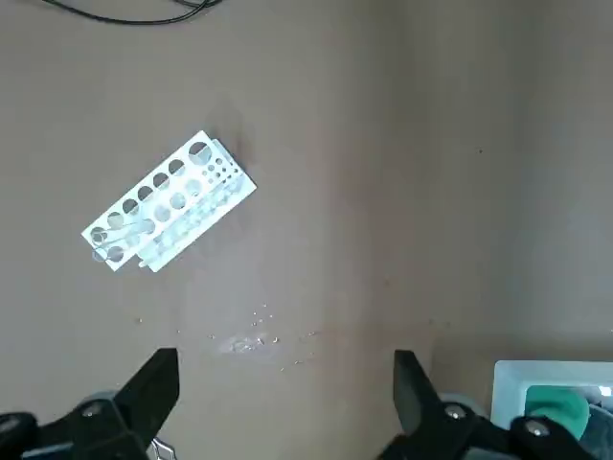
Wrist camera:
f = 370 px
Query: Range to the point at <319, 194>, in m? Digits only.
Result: 0.601
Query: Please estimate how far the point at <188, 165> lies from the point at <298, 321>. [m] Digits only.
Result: 0.310
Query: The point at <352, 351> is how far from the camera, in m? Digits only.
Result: 0.639
